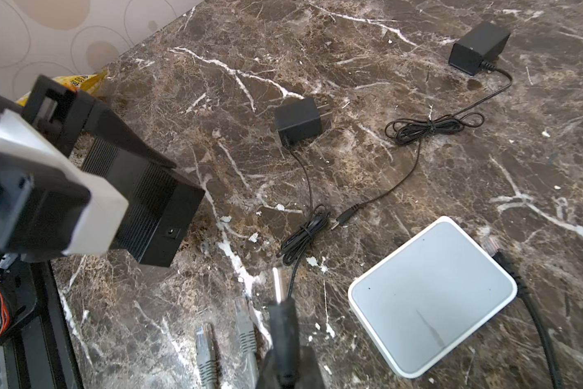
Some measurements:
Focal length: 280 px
As the crow flies, the flat white box at column 433, row 294 to the black plug at column 283, row 320 is 16.7cm.
Of the black plug and the flat white box, the one farther from the camera is the flat white box.
